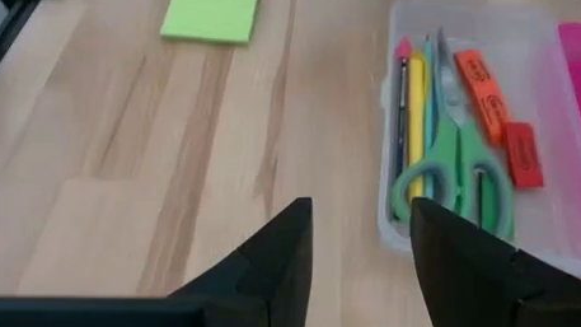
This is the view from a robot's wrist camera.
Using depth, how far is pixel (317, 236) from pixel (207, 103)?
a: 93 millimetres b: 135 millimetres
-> b
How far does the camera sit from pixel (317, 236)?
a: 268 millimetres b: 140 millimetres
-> a
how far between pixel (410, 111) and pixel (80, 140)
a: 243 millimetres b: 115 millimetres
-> a
